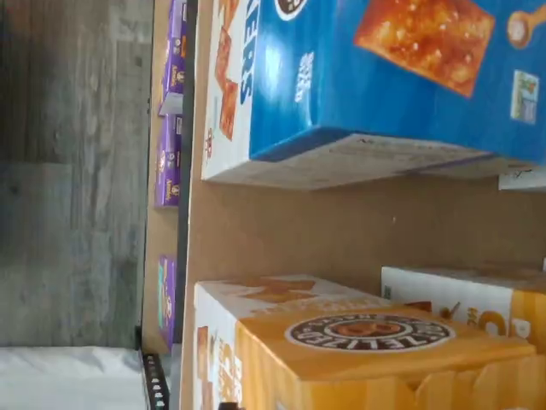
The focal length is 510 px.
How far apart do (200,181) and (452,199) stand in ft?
0.607

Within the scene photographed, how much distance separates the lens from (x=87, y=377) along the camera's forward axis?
0.903 meters

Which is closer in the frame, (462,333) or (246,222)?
(462,333)

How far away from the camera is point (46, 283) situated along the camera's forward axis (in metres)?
0.954

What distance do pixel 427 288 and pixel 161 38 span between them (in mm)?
806

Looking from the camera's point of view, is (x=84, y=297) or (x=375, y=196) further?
(x=84, y=297)

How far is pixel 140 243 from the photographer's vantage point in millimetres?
1005

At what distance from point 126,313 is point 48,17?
22.52 inches

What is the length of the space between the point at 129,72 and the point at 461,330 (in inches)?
37.85

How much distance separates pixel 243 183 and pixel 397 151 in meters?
0.177

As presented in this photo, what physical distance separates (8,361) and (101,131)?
441mm

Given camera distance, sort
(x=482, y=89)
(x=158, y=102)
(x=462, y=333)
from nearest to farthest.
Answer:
(x=482, y=89)
(x=462, y=333)
(x=158, y=102)

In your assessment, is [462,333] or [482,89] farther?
[462,333]

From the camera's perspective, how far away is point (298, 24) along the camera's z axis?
0.515ft

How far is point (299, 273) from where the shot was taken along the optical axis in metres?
0.347

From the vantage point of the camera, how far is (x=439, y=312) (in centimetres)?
29.1

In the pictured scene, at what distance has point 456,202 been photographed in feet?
1.246

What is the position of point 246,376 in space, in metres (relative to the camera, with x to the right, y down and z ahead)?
(-0.012, 0.056, 0.179)

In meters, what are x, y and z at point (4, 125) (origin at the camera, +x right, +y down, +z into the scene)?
(-0.499, -0.160, 0.938)

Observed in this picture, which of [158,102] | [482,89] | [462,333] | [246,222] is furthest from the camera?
[158,102]

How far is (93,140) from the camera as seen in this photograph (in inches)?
38.65

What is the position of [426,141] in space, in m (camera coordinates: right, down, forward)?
(0.037, -0.019, 0.132)

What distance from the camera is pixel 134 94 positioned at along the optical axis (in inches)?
39.57
